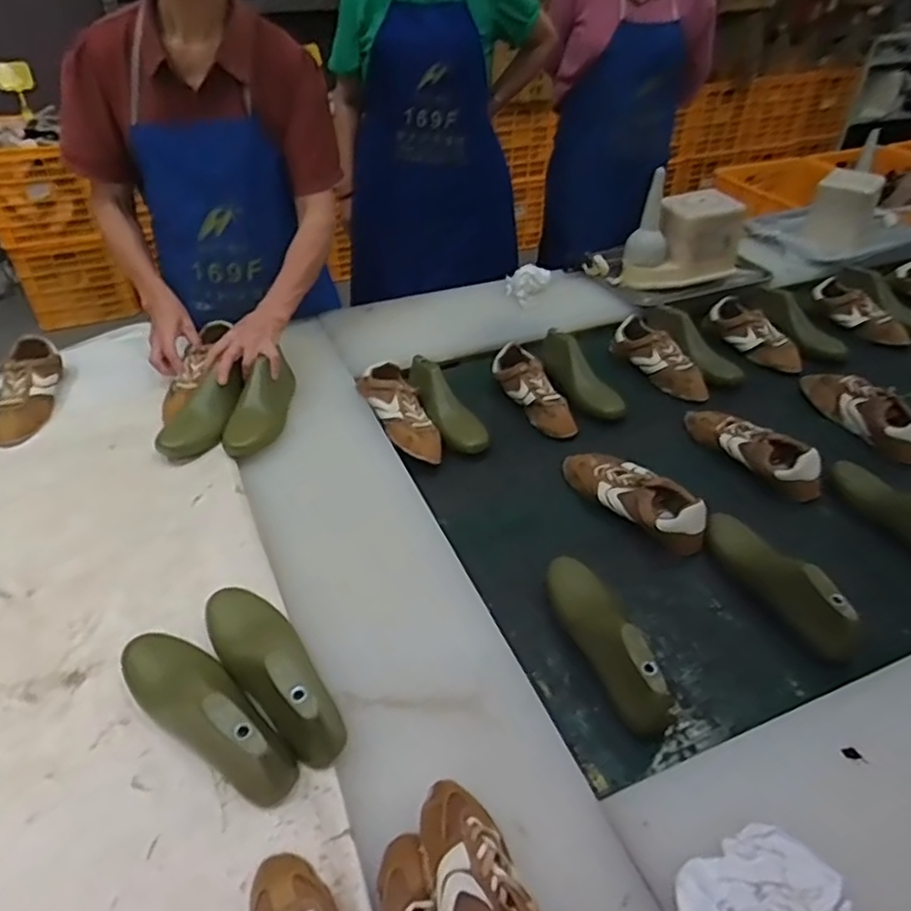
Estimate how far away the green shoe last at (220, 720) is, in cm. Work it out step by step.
Opposite edges: (129, 642), (295, 784)
Actual span ≈ 22.1 cm
Apparent span = √((295 - 129)² + (784 - 642)²) = 218 px
Focal length ≈ 660 px
Distance = focal length · actual span / apparent span = 660 · 22.1 / 218 = 66.9 cm
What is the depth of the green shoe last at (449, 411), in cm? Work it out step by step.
Opposite edges: (413, 359), (483, 452)
Actual span ≈ 20.2 cm
Apparent span = √((483 - 413)² + (452 - 359)²) = 116 px
Distance = focal length · actual span / apparent span = 660 · 20.2 / 116 = 114.9 cm
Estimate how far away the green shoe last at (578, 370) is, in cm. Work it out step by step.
Opposite edges: (548, 331), (618, 420)
Actual span ≈ 21.5 cm
Apparent span = √((618 - 548)² + (420 - 331)²) = 113 px
Distance = focal length · actual span / apparent span = 660 · 21.5 / 113 = 125.6 cm
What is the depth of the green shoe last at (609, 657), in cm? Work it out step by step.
Opposite edges: (556, 557), (665, 731)
Actual span ≈ 24.5 cm
Apparent span = √((665 - 556)² + (731 - 557)²) = 205 px
Distance = focal length · actual span / apparent span = 660 · 24.5 / 205 = 78.9 cm
